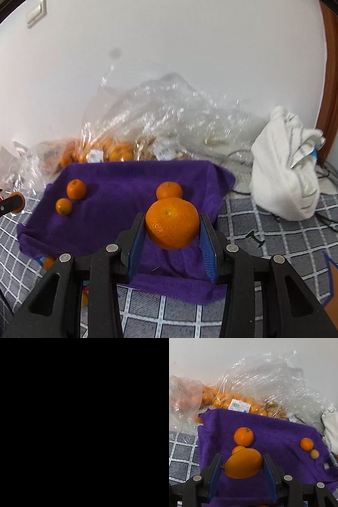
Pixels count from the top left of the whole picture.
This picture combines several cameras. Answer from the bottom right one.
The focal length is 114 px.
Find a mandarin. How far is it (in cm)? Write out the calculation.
Pixel: (243, 436)
Edge pixels: (233, 435), (253, 438)
Size in pixels = √((253 − 233)² + (438 − 435)²) = 20 px
True size ≈ 4.3 cm
Depth = focal length × true size / size in pixels = 114 × 4.3 / 20 = 24.5 cm
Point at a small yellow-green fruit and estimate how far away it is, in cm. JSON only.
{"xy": [314, 453], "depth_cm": 26.1}
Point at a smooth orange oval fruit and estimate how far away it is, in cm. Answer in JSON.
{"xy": [244, 465], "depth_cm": 10.8}
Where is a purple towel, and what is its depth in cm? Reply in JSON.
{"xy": [281, 432], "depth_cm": 30.9}
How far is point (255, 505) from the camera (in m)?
0.15
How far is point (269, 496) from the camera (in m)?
0.18
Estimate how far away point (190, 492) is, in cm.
6.1
